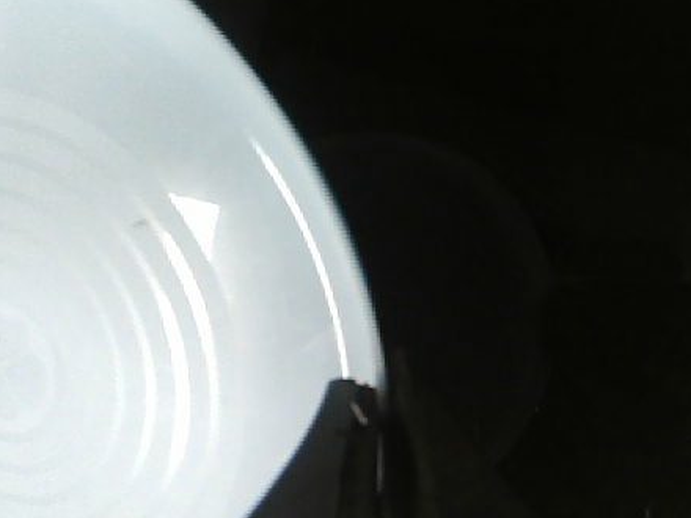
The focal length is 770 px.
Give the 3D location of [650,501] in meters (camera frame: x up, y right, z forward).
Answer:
(-0.067, 0.084, 0.216)

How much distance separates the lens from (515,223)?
0.746 feet

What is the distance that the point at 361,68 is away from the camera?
0.242 meters

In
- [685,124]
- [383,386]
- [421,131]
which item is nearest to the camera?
[383,386]

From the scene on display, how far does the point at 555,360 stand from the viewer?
0.225 m

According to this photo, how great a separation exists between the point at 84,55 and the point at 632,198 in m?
0.155

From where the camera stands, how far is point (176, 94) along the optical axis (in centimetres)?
12.2

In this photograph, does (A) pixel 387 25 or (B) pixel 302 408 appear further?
(A) pixel 387 25

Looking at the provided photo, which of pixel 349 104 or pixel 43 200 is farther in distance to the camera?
pixel 349 104

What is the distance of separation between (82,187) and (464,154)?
5.01 inches

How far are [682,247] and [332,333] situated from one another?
133 millimetres

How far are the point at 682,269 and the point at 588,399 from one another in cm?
4.5

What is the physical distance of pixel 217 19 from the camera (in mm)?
260

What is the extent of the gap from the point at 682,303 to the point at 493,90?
3.18 inches

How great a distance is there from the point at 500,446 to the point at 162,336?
12.6cm

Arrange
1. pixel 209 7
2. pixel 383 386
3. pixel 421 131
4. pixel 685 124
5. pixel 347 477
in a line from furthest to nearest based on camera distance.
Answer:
1. pixel 209 7
2. pixel 421 131
3. pixel 685 124
4. pixel 383 386
5. pixel 347 477

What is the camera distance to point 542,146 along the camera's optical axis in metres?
0.224

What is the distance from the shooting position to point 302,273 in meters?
0.122

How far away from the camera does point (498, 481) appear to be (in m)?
0.075

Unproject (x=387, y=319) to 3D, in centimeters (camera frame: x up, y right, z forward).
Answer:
(-1.8, 1.3, 23.7)

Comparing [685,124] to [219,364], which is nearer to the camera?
[219,364]

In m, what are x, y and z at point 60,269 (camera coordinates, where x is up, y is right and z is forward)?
(-0.002, -0.050, 0.139)

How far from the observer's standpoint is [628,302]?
218 mm
